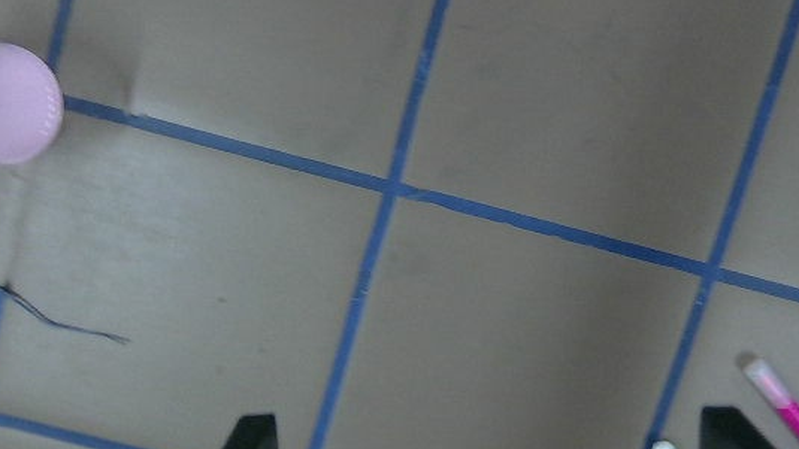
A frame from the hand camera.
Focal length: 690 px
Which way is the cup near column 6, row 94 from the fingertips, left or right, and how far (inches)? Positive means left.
10.4

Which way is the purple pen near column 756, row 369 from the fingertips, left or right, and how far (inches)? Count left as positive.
-8.7

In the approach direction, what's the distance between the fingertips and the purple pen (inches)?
13.1

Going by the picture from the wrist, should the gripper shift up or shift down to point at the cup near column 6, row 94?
up

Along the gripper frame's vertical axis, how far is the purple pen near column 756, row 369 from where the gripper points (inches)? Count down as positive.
4.7

